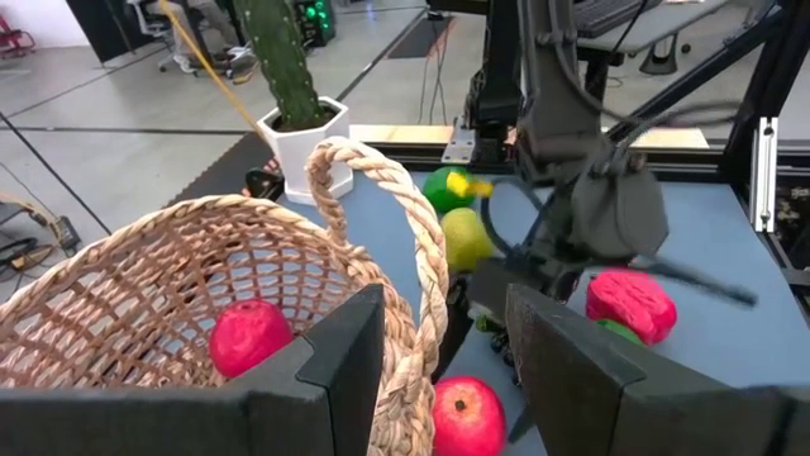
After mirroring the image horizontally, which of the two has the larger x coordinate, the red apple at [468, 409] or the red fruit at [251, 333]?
The red fruit.
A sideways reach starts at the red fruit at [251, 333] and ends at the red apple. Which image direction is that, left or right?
Right.
